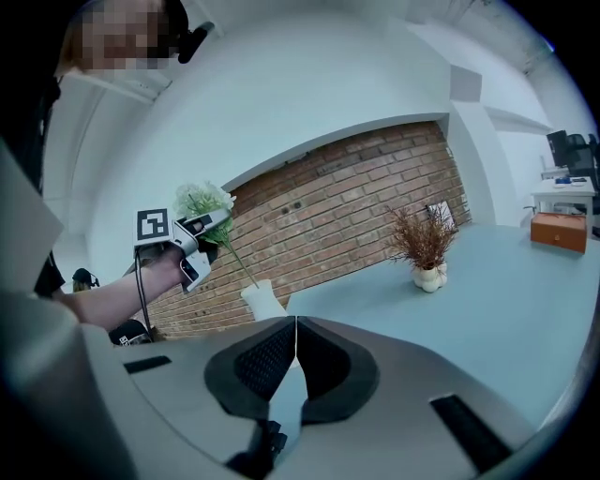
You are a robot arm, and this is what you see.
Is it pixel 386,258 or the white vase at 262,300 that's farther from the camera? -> Pixel 386,258.
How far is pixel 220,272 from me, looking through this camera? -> 82.9 cm.
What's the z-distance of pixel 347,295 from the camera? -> 55.4 cm.
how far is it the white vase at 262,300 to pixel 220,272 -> 67.0 cm.
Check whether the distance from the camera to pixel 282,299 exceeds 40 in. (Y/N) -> N.
